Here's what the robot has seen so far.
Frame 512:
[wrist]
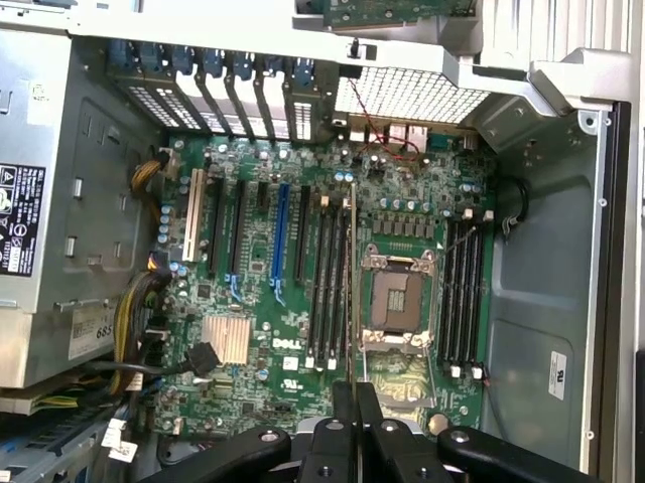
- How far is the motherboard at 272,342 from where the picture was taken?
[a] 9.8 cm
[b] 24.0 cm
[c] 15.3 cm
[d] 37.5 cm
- d
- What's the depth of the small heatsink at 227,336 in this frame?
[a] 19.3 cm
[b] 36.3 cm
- b
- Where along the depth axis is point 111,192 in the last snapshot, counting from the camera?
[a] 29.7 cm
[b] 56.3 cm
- a
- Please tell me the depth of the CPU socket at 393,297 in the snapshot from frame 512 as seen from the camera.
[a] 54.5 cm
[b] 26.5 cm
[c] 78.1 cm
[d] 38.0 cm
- d
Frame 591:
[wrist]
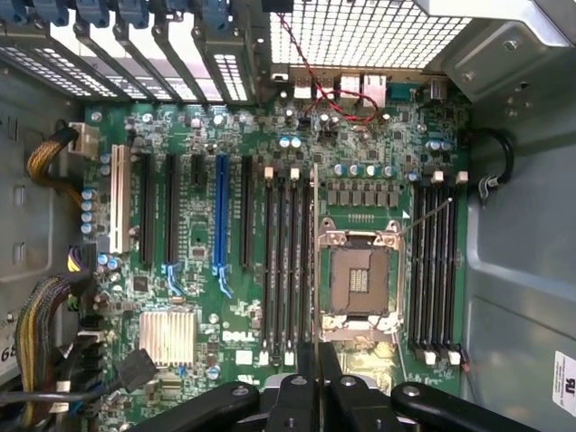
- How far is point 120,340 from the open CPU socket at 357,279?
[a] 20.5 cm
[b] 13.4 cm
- a
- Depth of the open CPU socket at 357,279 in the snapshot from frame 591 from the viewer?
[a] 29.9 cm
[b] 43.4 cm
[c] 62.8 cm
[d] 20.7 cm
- a
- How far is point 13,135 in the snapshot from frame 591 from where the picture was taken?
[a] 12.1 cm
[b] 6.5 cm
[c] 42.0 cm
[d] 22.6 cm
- d
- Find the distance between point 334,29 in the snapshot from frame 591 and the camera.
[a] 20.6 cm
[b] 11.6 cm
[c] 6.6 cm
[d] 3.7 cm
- a
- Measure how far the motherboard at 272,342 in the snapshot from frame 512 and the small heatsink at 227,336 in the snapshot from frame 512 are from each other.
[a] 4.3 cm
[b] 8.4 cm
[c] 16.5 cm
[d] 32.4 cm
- a
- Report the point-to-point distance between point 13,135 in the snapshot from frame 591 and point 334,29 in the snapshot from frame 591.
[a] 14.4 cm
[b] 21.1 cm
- b
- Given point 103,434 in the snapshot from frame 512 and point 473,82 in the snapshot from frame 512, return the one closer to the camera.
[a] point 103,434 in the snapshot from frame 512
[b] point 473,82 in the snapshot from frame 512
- b
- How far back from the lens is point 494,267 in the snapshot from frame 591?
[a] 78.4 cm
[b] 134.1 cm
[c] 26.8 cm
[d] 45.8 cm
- c
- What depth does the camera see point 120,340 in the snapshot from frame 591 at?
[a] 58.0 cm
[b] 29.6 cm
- b
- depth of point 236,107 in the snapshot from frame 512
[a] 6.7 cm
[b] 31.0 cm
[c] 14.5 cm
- b
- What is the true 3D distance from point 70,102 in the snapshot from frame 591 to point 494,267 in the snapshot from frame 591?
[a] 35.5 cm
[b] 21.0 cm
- a
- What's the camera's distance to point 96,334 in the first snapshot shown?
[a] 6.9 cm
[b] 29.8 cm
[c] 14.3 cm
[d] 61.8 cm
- b
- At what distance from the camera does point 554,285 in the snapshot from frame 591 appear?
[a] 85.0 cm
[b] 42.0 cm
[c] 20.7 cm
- c
